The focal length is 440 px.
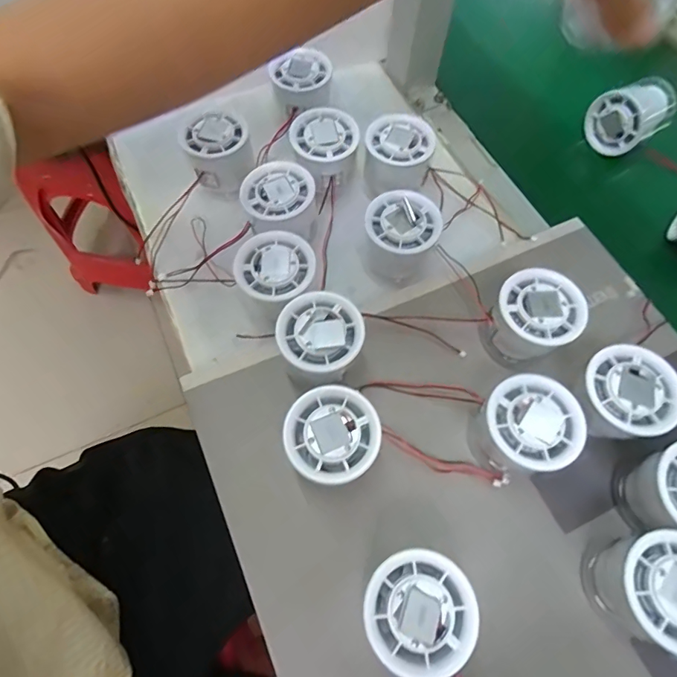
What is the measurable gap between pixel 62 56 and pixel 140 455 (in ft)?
1.313

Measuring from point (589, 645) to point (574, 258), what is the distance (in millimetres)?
283

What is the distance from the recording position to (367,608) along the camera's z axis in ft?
0.742

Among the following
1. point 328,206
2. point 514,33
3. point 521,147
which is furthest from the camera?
point 521,147

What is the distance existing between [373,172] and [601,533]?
329 mm

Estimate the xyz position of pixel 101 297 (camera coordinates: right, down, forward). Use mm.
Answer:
(-688, -120, 1276)

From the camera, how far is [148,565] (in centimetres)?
43.5

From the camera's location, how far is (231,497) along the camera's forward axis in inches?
11.88

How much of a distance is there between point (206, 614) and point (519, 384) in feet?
1.279

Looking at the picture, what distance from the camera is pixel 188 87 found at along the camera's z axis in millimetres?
236

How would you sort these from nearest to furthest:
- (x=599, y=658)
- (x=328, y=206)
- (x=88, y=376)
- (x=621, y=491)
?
(x=599, y=658)
(x=621, y=491)
(x=328, y=206)
(x=88, y=376)

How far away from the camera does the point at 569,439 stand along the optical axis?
265 millimetres

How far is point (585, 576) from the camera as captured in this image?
0.913 ft

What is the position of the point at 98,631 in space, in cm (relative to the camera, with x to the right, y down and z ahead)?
(-15.0, 18.3, 27.5)

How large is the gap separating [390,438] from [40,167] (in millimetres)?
902

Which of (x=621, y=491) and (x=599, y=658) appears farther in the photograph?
(x=621, y=491)

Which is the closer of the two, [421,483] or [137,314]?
[421,483]

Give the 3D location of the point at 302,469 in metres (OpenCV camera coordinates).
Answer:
(-0.021, 0.077, 0.258)

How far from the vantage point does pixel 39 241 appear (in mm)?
1311

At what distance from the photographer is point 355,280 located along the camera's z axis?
375 millimetres

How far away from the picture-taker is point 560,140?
0.555 m

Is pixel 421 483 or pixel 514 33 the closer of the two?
pixel 421 483

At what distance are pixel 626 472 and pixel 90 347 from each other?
1.320 m
